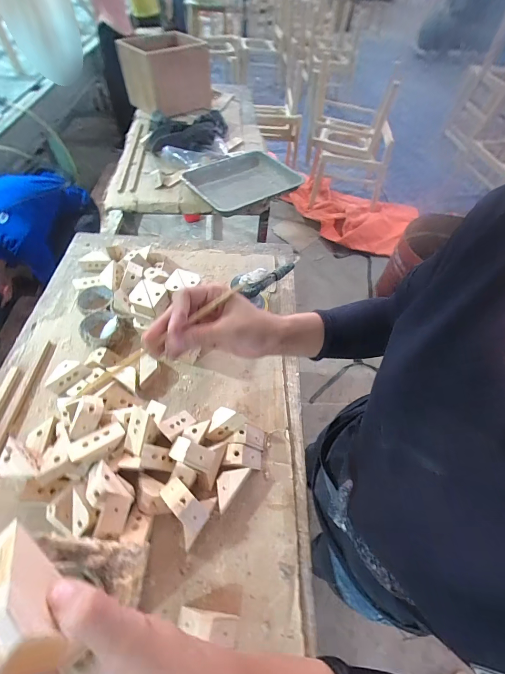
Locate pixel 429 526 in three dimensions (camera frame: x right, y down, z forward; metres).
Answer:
(0.122, 0.130, 0.208)

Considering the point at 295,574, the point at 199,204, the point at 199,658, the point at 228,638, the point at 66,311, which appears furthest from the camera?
the point at 199,204

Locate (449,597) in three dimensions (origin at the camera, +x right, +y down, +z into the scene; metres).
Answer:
(0.120, 0.158, 0.184)

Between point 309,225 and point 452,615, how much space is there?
2.458 metres

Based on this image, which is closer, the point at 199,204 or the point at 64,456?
the point at 64,456

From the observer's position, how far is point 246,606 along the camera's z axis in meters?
0.449

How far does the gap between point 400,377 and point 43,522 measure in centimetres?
58.1

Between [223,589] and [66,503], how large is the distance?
27.7 centimetres

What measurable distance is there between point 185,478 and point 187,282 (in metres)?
0.370

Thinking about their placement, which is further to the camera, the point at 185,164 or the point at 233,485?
the point at 185,164

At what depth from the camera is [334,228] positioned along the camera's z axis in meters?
2.377

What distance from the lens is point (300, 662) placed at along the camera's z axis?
0.242m

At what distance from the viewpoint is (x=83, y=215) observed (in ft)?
4.767

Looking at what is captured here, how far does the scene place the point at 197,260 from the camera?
2.822 ft

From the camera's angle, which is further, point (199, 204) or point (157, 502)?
point (199, 204)

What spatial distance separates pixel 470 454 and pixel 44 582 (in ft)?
0.883

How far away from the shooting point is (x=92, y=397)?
0.563 m

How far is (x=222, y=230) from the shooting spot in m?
2.258

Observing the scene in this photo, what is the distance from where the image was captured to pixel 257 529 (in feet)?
1.659

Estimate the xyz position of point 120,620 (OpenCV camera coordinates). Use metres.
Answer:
(-0.073, 0.157, 0.168)

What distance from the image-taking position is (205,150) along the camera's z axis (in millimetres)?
1238

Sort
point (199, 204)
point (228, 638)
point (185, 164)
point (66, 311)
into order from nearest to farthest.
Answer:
1. point (228, 638)
2. point (66, 311)
3. point (199, 204)
4. point (185, 164)

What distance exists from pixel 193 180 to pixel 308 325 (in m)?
0.978
